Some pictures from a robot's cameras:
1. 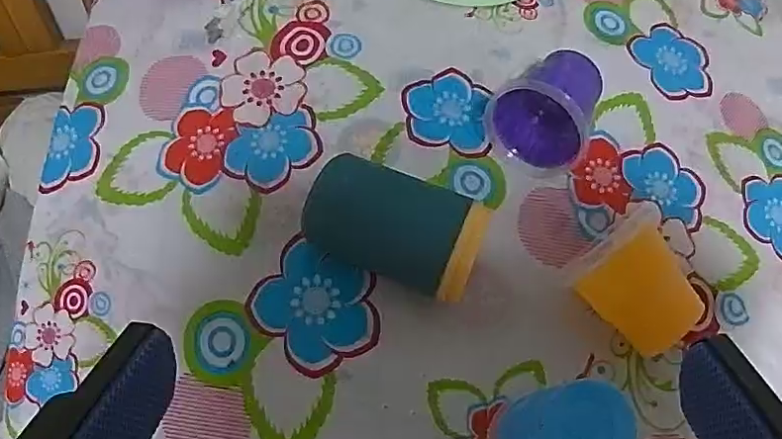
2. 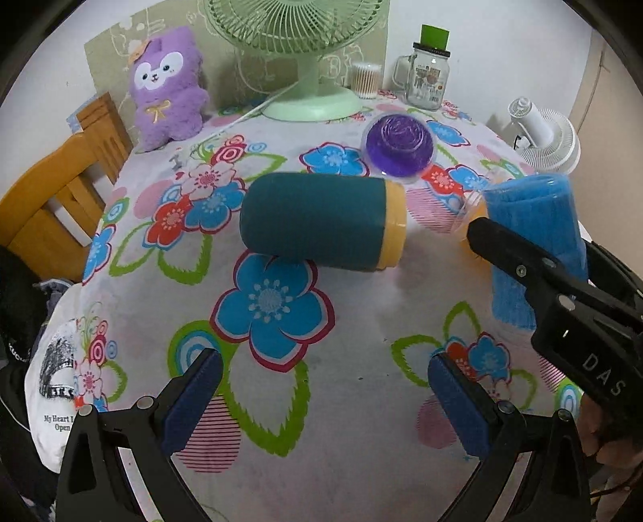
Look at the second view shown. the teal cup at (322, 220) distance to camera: 14.8 cm
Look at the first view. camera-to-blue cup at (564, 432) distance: 27.3 cm
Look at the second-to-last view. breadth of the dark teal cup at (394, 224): 6.3 cm
